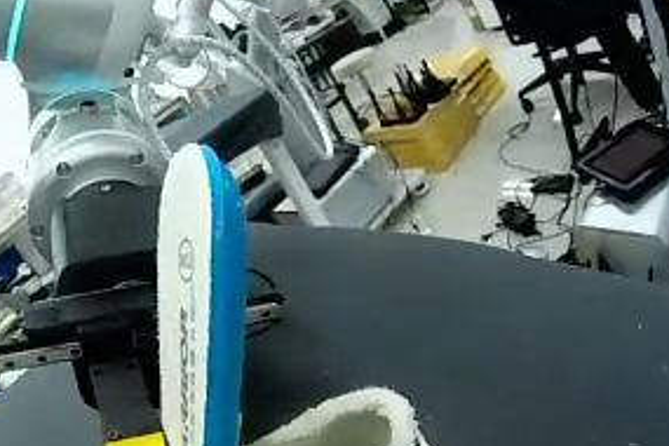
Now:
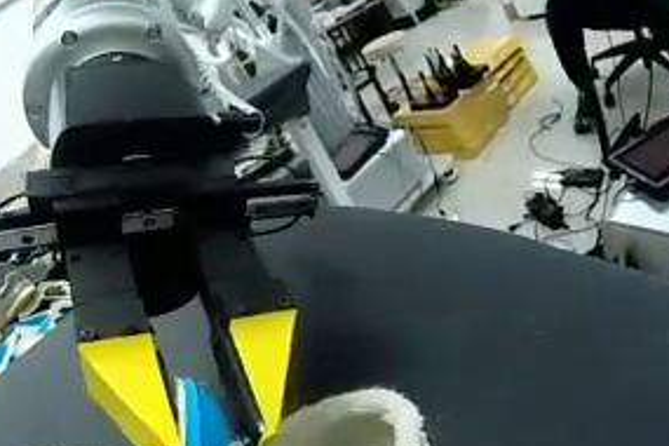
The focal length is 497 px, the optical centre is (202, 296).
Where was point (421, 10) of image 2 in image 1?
[388, 26]
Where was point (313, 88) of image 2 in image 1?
[285, 109]
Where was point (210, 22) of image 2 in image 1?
[182, 46]
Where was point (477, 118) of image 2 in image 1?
[447, 131]
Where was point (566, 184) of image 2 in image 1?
[537, 191]
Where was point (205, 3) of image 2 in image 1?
[177, 27]
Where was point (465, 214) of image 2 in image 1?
[438, 227]
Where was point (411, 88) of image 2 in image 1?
[381, 103]
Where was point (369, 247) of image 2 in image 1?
[352, 263]
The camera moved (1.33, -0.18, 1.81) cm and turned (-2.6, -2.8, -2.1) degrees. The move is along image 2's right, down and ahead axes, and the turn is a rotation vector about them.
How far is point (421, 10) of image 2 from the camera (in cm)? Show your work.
Match in image 1: (388, 26)
Lens distortion: too large to triangulate
Depth by eye ≈ 476.2 cm
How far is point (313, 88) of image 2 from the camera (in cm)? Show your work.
Match in image 1: (285, 109)
Lens distortion: too large to triangulate
Depth by eye ≈ 171.0 cm
